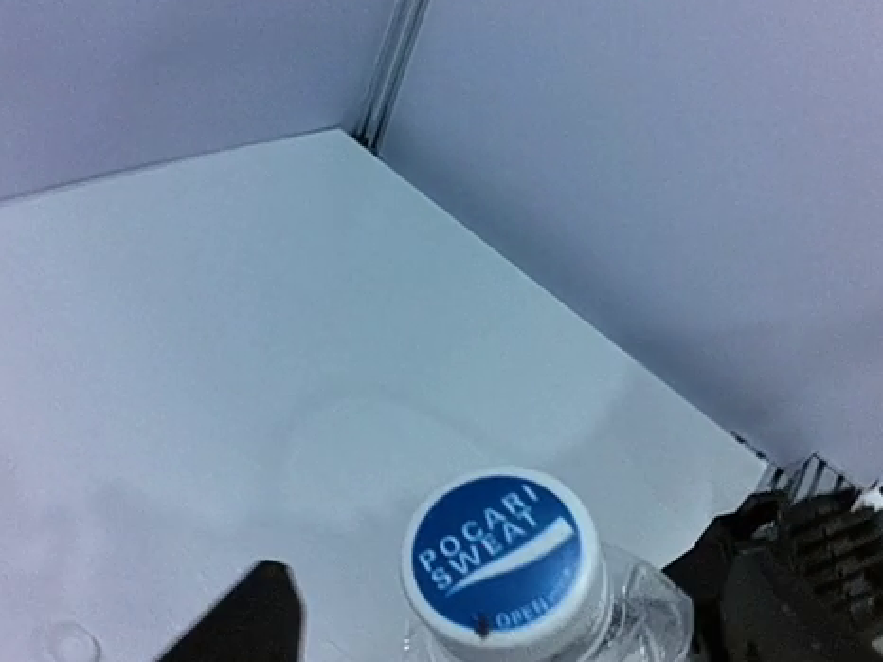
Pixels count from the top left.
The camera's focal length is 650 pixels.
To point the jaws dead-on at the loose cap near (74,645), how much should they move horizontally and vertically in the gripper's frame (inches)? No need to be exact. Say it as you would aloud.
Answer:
Ten inches left; ten inches down
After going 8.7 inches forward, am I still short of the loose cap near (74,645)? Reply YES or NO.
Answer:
NO
